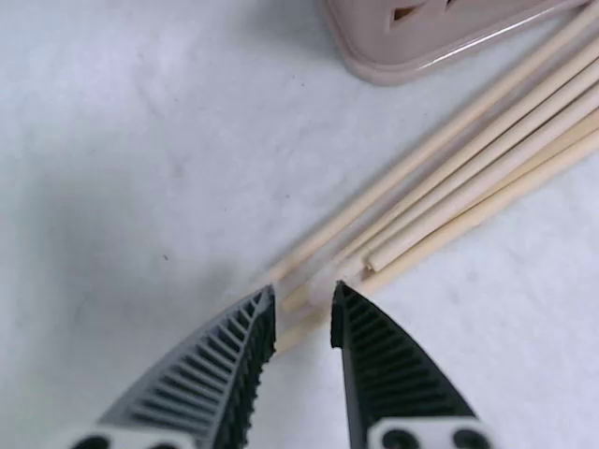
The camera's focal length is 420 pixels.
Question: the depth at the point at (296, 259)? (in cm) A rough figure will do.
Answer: 15cm or so.

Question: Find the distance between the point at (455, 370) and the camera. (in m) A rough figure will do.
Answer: 0.14m.

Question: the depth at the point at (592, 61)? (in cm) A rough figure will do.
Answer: About 15cm from the camera.

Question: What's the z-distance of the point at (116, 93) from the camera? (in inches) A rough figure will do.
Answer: The point at (116, 93) sits about 7in away.

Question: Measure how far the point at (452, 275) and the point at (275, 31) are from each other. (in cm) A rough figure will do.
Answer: Straight line: 12cm.

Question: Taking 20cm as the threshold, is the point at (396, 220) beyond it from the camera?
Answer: no

